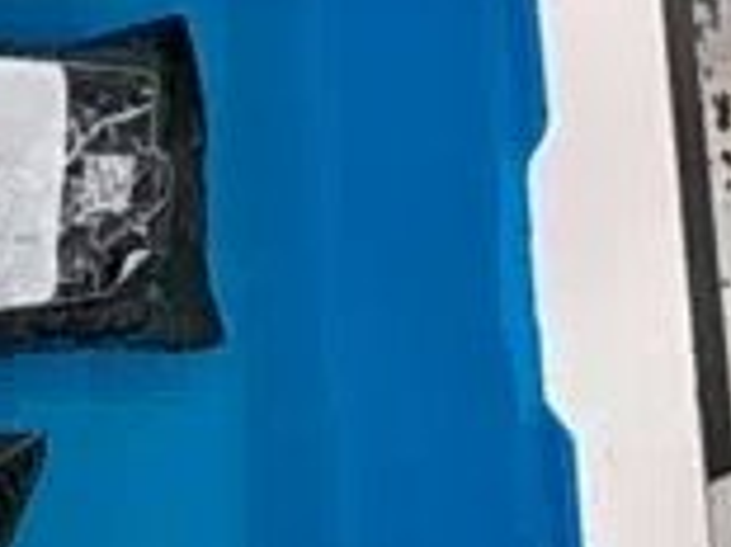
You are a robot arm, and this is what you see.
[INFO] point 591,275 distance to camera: 428mm.
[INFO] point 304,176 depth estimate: 331mm.
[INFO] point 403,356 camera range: 317mm.
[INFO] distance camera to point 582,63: 430mm.
